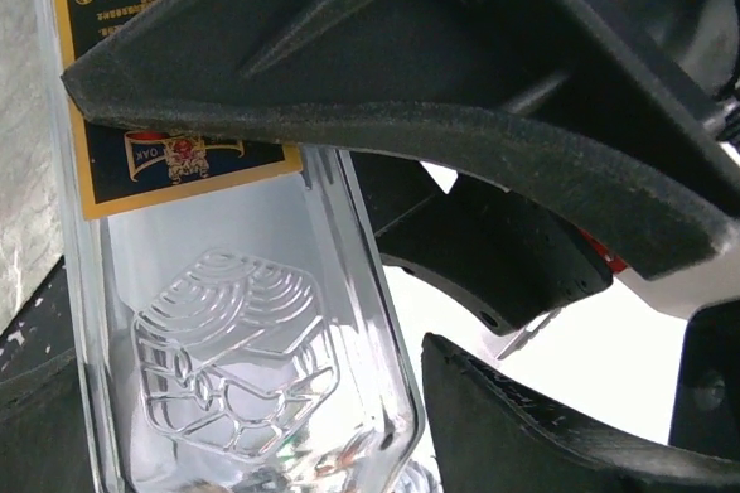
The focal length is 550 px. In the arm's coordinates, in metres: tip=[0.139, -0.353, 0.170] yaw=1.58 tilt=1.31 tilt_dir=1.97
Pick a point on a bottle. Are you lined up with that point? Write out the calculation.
Bottle: at (252, 404)
Where the gripper would land if lowered straight down: (278, 342)
Gap right in the image ≈ -0.042 m
Gap up in the image ≈ 0.015 m, after correcting for the viewing angle (in raw pixels, the point is below the landing spot)
Image right, in the arm's axes = (cos(yaw), sin(yaw)) = (cos(1.58), sin(1.58)) = (-0.009, 1.000)
Image up, in the arm's axes = (-sin(yaw), cos(yaw)) = (-1.000, -0.009)
Move = gap right · image right + gap up · image up = -0.042 · (-0.009, 1.000) + 0.015 · (-1.000, -0.009) = (-0.015, -0.042) m
Goal = tip + move = (0.139, -0.353) + (-0.015, -0.042) = (0.124, -0.395) m
Length of the move = √((-0.015)² + (-0.042)²) = 0.045 m
Lined up (within 0.02 m)? 0.045 ≥ 0.02, so no
